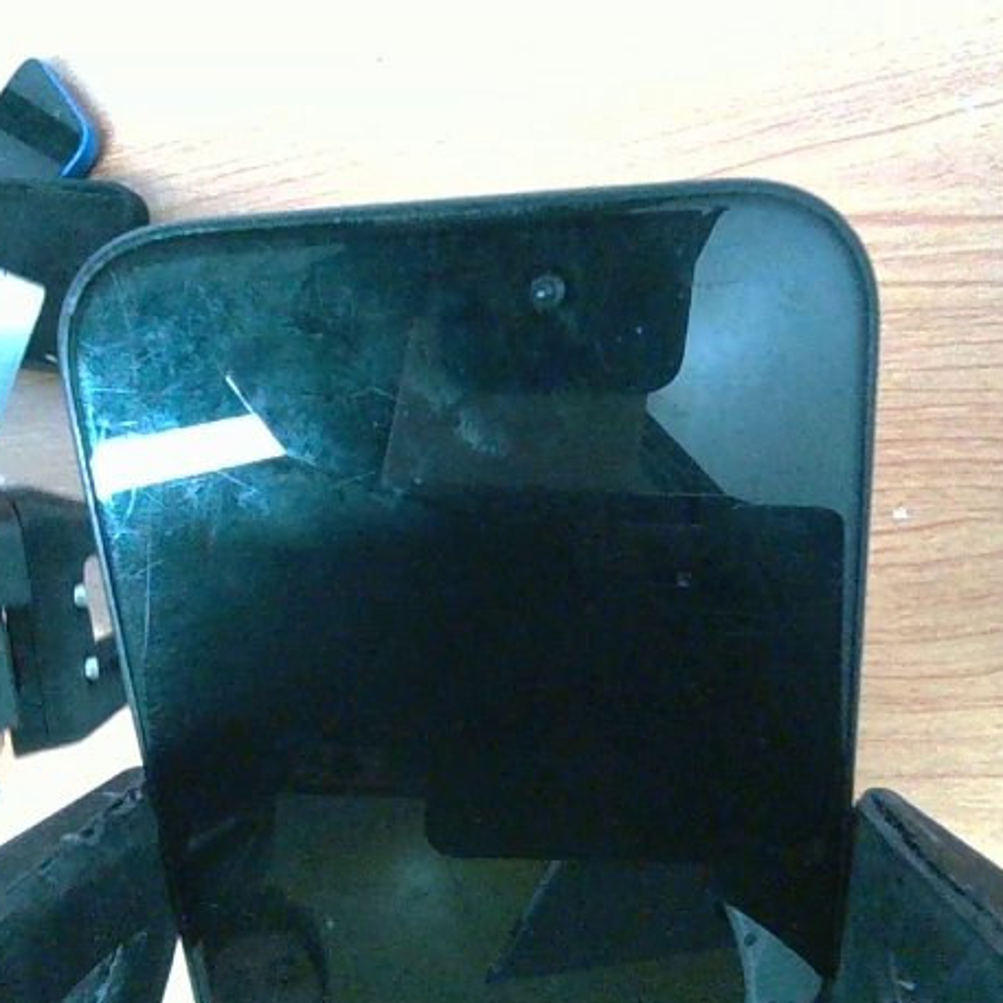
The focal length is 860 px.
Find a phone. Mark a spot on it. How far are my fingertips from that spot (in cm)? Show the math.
Where the fingertips would meet: pixel (510, 815), depth ≈ 9.6 cm
Phone: pixel (481, 492), depth ≈ 7.9 cm
Ahead = object depth - fingertip depth = 7.9 - 9.6 = -1.7 cm
Right of the fingertips ≈ -0.3 cm
Down from the fingertips ≈ -3.5 cm
Distance = sqrt(ahead^2 + right^2 + down^2) = sqrt((-1.7)^2 + (-0.3)^2 + (-3.5)^2) = 3.9 cm
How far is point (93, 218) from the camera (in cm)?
33.3
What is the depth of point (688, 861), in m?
0.09
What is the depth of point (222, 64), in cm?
33.9
